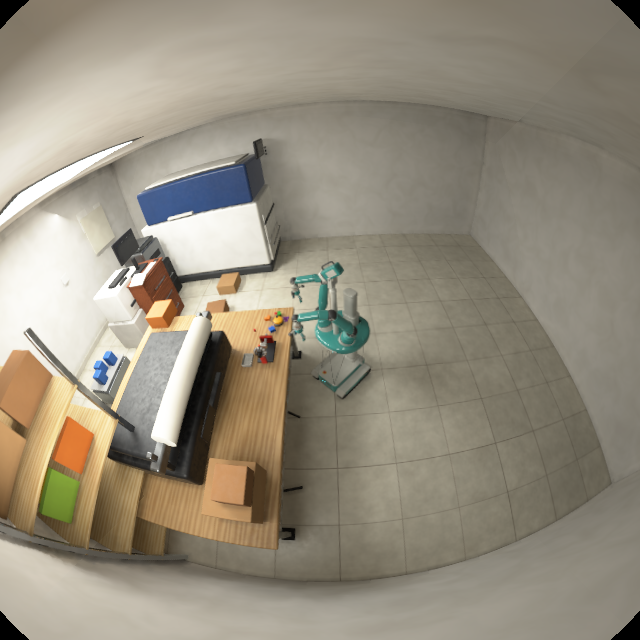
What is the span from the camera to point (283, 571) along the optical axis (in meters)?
1.587

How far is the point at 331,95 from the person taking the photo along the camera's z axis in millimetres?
2481

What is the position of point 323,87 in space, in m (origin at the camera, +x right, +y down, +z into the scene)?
(0.031, -2.060, 1.661)

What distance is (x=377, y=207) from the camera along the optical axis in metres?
5.199

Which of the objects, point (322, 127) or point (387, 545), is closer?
point (387, 545)

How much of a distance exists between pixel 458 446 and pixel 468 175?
533.5cm

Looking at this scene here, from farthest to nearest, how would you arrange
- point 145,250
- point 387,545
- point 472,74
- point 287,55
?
1. point 145,250
2. point 387,545
3. point 472,74
4. point 287,55

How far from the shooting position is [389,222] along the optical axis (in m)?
5.445

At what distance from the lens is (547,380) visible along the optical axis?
2.610m

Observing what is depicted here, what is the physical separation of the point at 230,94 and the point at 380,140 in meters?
3.892

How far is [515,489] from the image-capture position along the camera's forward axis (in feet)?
5.893

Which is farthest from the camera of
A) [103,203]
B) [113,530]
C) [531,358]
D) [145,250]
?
[103,203]

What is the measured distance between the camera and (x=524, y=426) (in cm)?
227.2

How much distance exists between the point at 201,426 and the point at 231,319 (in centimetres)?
141.8

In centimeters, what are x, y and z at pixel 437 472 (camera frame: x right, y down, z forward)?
(119.8, 155.5, 215.6)

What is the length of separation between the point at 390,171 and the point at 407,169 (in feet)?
1.214

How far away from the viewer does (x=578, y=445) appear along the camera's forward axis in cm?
185.0

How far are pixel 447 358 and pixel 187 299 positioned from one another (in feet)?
15.011

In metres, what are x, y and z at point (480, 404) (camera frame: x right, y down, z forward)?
(1.926, 1.014, 2.606)

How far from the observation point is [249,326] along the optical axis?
2.782 meters

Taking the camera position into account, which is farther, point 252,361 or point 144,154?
point 144,154

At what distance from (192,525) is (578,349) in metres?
4.919

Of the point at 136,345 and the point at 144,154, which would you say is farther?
the point at 144,154
